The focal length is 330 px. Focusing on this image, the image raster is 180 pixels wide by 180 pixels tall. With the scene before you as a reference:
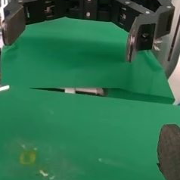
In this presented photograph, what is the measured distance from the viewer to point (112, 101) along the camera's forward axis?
3.029 ft

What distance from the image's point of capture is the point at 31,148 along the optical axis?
693 millimetres

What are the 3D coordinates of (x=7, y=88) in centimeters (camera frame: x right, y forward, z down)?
(-23.3, 90.5, -0.4)

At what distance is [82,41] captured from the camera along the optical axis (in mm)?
1359

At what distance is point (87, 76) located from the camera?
143.1cm

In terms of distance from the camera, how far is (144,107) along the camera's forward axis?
91.2cm

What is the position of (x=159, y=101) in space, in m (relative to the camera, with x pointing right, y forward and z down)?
(0.281, 1.438, 0.048)

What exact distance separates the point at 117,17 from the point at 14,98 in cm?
59.0

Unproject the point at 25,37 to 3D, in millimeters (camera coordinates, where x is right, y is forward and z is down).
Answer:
(-263, 1334, -214)

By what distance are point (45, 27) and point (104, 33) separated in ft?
0.813

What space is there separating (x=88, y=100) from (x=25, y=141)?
25.4cm

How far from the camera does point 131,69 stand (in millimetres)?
1436

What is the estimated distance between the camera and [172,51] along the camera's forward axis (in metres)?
1.964

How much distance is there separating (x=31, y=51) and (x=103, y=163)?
31.07 inches

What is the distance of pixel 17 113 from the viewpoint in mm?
799

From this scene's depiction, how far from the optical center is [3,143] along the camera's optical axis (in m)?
0.695
